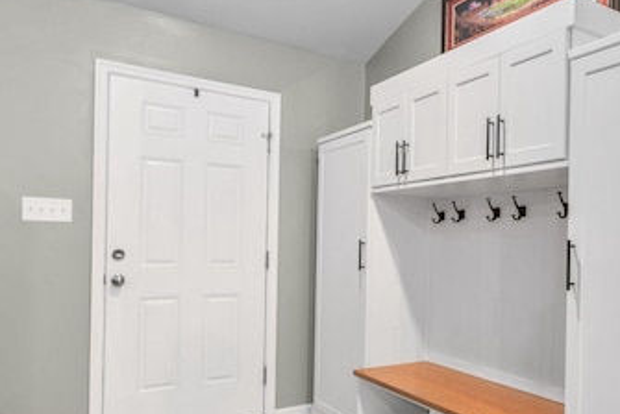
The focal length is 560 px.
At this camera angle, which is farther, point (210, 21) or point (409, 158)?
point (210, 21)

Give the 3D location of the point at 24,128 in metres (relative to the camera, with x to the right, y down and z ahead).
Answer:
(-1.39, -0.37, 3.06)

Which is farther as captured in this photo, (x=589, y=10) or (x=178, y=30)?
(x=178, y=30)

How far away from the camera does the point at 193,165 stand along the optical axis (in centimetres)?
341

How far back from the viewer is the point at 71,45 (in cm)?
318

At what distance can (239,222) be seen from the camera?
3503mm

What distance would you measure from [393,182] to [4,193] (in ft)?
6.27

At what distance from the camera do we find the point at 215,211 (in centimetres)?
344

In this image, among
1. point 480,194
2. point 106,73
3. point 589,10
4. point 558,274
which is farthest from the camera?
point 106,73

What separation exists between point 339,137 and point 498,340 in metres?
1.51

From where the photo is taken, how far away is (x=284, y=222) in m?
3.64

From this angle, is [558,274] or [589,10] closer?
[589,10]

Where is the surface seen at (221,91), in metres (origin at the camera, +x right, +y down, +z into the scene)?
(-0.50, -0.67, 3.50)

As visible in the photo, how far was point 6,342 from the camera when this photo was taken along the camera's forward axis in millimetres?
2972

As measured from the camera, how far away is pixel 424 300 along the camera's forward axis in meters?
3.07

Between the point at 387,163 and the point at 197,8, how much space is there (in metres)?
1.45

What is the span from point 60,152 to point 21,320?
0.88 meters

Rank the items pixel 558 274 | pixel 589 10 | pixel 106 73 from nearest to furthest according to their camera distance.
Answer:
pixel 589 10 → pixel 558 274 → pixel 106 73

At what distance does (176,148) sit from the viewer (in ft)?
11.1

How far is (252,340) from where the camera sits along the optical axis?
11.5ft

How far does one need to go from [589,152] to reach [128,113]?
96.2 inches

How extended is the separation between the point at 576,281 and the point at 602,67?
0.67 meters

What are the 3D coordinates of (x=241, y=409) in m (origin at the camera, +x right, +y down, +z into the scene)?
(-0.41, 1.26, 3.45)
